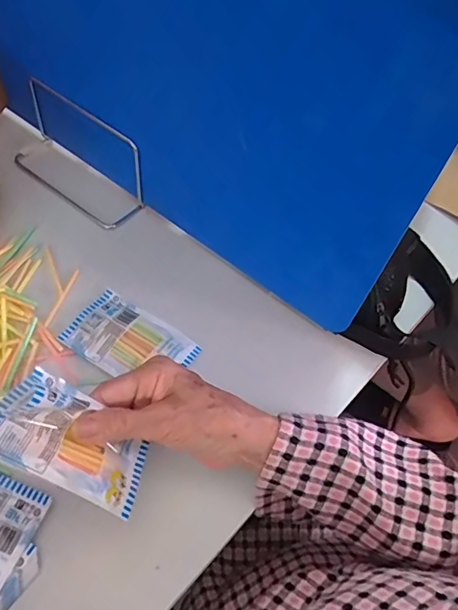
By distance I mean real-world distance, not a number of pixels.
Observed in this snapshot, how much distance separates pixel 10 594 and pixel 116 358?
6.81 inches

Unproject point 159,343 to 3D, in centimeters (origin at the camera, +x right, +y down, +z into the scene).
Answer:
(-5.9, 3.3, 40.4)

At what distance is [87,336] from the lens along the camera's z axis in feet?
1.315

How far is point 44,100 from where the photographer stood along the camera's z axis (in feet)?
1.585

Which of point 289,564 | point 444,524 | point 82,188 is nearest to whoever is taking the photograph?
point 444,524

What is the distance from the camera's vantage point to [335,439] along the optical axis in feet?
1.060

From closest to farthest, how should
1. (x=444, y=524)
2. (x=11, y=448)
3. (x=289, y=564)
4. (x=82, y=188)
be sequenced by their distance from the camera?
(x=11, y=448) < (x=444, y=524) < (x=289, y=564) < (x=82, y=188)

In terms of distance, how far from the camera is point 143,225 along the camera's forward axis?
0.467 meters

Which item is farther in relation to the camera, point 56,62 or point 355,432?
point 56,62

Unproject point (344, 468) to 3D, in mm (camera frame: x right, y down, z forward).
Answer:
(78, 110, 321)

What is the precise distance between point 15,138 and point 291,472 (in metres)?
0.453

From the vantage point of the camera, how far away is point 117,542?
13.17 inches

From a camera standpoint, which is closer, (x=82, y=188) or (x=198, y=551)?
(x=198, y=551)

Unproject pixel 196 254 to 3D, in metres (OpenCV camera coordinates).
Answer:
(-0.031, -0.048, 0.456)

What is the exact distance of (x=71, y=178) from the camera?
0.501 metres

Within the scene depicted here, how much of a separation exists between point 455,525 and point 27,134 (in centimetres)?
54.3

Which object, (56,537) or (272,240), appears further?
(272,240)

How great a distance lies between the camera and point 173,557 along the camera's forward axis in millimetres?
336

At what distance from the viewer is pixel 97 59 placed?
41.8cm

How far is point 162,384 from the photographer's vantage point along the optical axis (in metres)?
0.305

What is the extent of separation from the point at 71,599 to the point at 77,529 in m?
0.042

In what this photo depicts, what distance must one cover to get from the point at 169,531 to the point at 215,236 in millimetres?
272

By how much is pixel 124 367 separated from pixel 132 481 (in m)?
0.101
